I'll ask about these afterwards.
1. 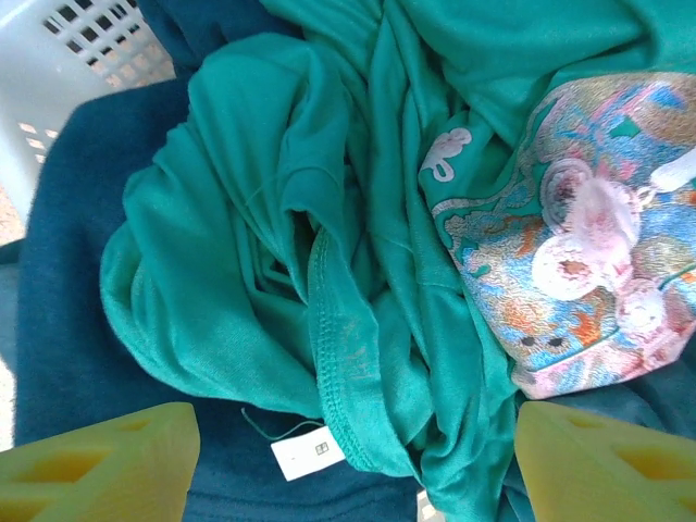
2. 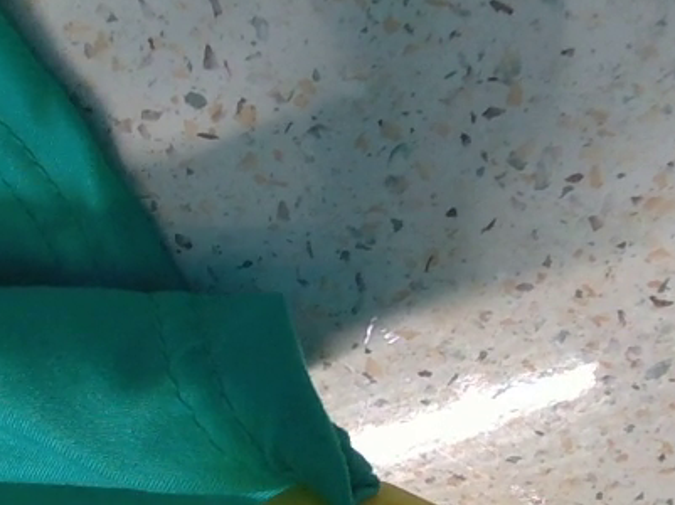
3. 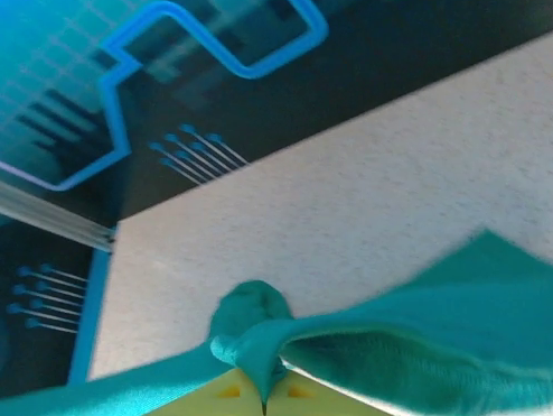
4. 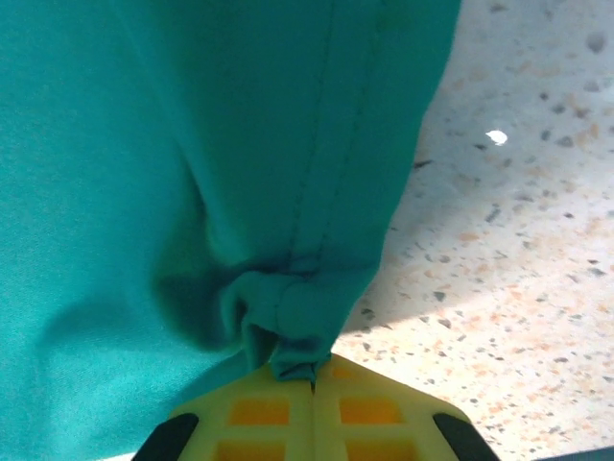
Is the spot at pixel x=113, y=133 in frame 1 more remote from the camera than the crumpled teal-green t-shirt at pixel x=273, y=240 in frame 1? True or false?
True
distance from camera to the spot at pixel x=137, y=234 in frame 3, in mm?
Roughly 857 mm from the viewpoint.
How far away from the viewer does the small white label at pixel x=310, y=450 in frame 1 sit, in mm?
148 mm or so.
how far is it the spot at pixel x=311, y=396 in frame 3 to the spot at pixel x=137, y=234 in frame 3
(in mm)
Roughly 830 mm in a straight line.
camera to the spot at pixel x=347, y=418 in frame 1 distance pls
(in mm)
That's 141 mm.
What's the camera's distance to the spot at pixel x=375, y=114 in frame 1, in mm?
Estimated at 161 mm.
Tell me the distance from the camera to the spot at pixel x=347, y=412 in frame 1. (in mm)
140 mm, roughly.
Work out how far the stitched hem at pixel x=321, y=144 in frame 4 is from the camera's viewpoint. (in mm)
Approximately 68 mm.
